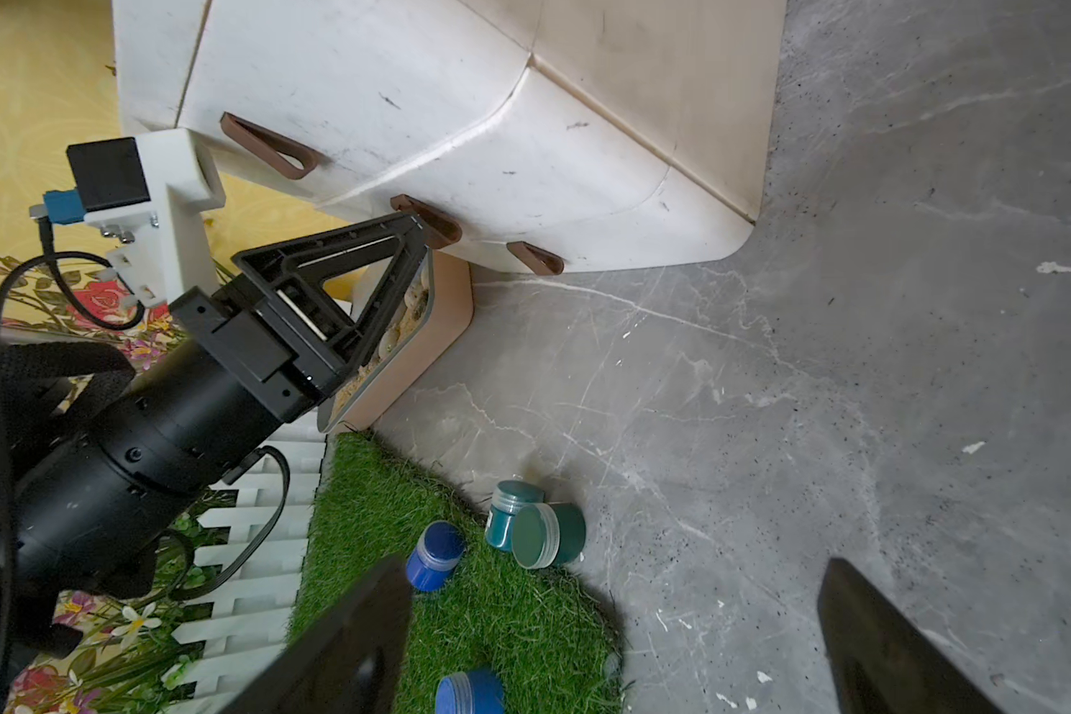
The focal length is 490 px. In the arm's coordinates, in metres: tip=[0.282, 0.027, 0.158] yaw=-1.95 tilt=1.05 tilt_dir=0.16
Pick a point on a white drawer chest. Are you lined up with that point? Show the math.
White drawer chest: pixel (422, 60)
Going straight down, the gripper lands at: (855, 546)
Error right in the picture ≈ -0.049 m
Error up in the picture ≈ 0.134 m
Picture right, in the arm's axes = (cos(yaw), sin(yaw)) = (cos(-1.95), sin(-1.95)) = (-0.370, -0.929)
Picture up, in the arm's axes = (-sin(yaw), cos(yaw)) = (0.929, -0.370)
Move = error right · picture right + error up · picture up = -0.049 · (-0.370, -0.929) + 0.134 · (0.929, -0.370) = (0.143, -0.004) m
New position = tip + move = (0.282, 0.027) + (0.143, -0.004) = (0.425, 0.023) m
Distance to move = √(0.143² + (-0.004)²) = 0.143 m
Lined up (within 0.02 m)? 0.143 ≥ 0.02, so no
